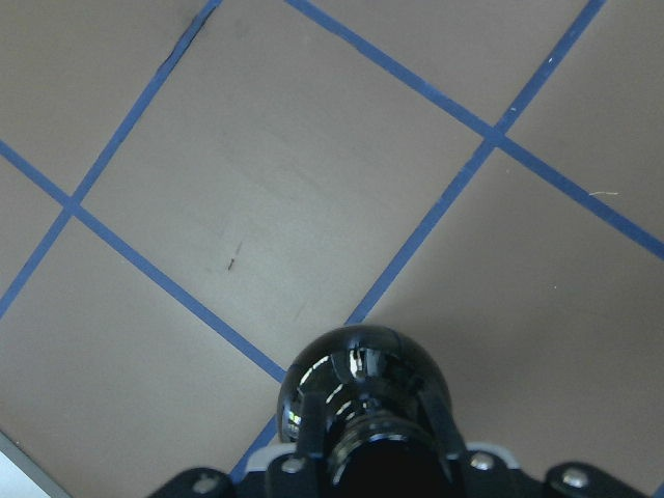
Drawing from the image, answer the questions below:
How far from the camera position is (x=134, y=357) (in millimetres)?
387

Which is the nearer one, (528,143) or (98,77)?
(528,143)

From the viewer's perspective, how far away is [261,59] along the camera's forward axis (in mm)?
376

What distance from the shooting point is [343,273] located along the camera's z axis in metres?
0.36

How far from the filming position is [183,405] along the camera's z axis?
0.38 m

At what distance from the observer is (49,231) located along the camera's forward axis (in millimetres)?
399

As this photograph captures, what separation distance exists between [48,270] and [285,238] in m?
0.20

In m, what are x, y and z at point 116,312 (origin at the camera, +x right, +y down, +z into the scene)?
(-0.179, 0.052, 0.390)

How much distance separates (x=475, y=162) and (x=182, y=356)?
0.27m

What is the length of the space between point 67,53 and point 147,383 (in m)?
0.28

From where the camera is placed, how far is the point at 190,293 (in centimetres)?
38.1

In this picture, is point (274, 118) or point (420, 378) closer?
point (420, 378)

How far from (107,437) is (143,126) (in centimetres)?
25.5

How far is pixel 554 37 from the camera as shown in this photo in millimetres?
346

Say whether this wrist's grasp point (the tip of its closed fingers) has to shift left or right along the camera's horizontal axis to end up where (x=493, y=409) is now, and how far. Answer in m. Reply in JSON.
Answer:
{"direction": "right", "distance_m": 0.102}

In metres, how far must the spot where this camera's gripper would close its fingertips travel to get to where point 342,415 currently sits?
0.01

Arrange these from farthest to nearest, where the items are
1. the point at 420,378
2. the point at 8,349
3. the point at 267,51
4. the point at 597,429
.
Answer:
1. the point at 8,349
2. the point at 267,51
3. the point at 597,429
4. the point at 420,378

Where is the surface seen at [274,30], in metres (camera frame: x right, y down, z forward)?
(-0.049, -0.170, 0.375)

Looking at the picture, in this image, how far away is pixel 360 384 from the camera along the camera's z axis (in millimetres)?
186

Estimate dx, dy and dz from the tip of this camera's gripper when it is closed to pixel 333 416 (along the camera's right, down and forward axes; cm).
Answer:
(-1.3, 0.0, 0.5)

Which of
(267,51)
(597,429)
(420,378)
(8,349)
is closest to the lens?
(420,378)

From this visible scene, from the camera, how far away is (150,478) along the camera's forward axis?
38.3 centimetres

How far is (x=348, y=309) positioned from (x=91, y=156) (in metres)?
0.24

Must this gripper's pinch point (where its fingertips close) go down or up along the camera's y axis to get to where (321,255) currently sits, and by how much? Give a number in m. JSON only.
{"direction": "up", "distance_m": 0.053}

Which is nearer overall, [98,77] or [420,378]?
[420,378]

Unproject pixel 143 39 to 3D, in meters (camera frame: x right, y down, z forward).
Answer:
(-0.157, -0.170, 0.390)

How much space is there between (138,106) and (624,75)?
1.209ft
